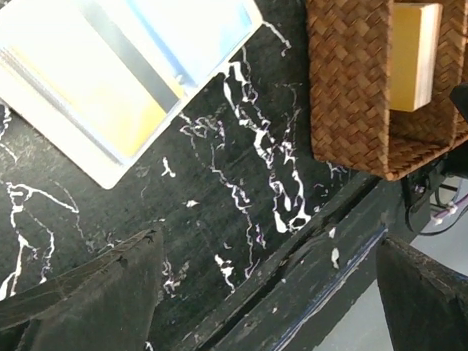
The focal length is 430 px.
How far from the camera would you say the woven basket at (380, 141) is? ~32.2 cm.
With respect to the gripper, is the woven basket at (380, 141) located on the left or on the right? Right.
